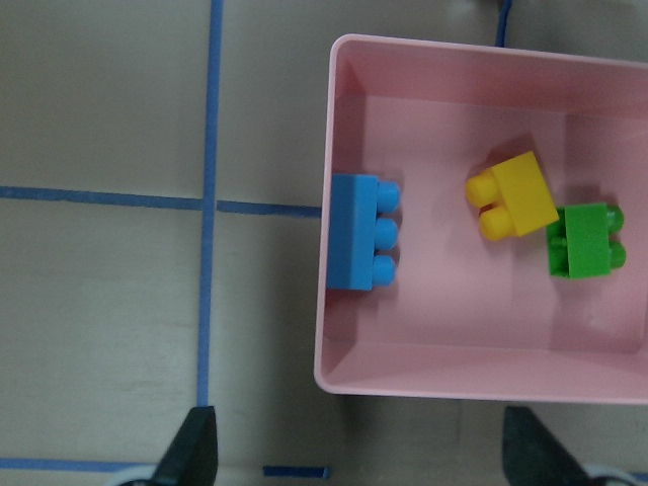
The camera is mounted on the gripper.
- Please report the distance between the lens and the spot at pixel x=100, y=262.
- 44.0 centimetres
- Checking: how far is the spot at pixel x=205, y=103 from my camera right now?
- 43.4 centimetres
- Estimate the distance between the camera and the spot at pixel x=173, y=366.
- 45.2 centimetres
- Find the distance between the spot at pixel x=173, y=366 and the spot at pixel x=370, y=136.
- 28.6 centimetres
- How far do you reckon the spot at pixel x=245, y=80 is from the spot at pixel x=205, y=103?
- 4.3 centimetres
